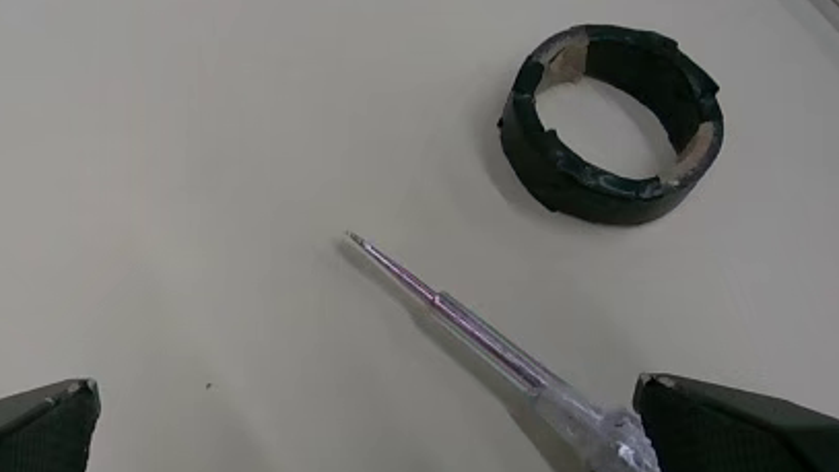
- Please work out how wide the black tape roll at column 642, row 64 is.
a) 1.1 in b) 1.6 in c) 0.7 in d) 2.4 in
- b)
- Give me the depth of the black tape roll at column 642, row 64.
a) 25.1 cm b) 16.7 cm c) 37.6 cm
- b)
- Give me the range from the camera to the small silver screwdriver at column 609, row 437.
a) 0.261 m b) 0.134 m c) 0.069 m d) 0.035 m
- b)
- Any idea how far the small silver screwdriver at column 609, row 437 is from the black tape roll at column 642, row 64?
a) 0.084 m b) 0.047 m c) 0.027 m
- a)
